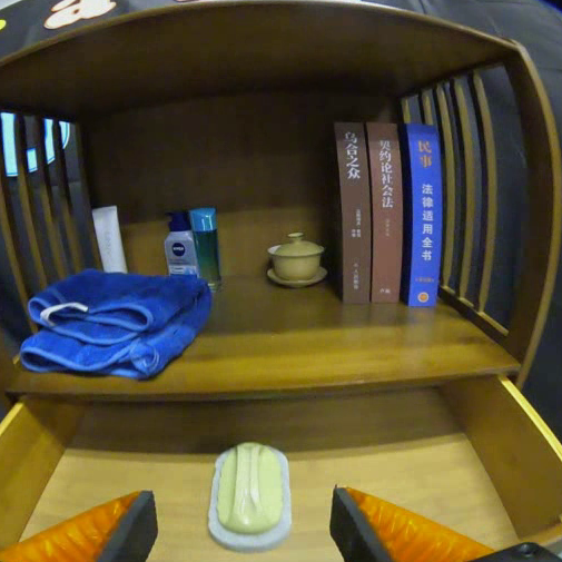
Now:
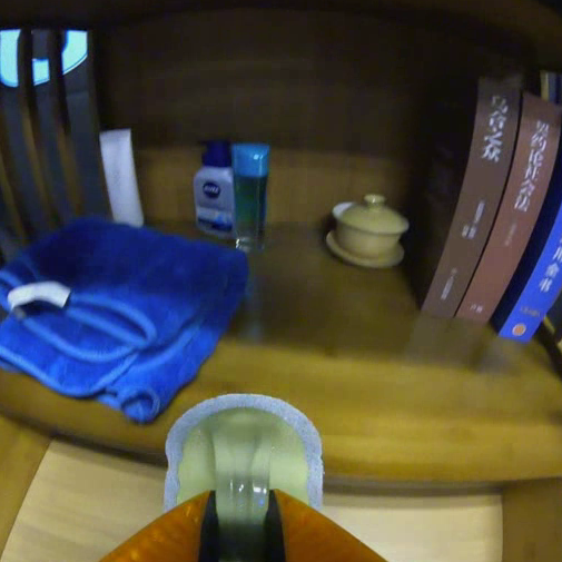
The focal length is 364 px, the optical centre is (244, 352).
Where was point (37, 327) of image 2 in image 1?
[64, 331]
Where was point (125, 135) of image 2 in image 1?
[111, 210]
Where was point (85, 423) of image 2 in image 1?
[101, 388]
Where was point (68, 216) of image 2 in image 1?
[74, 272]
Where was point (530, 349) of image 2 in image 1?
[439, 310]
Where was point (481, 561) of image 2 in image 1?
[472, 486]
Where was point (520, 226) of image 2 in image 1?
[392, 219]
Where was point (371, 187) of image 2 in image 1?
[293, 230]
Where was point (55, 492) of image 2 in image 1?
[70, 485]
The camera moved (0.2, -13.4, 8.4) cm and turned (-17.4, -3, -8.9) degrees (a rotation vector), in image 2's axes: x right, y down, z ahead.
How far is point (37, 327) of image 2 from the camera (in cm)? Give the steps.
Same point in image 1: (64, 331)
Lens distortion: too large to triangulate
Depth ≈ 24.0 cm
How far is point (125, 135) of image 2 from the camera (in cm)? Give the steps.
Same point in image 1: (111, 210)
Lens distortion: too large to triangulate
Depth ≈ 30.2 cm
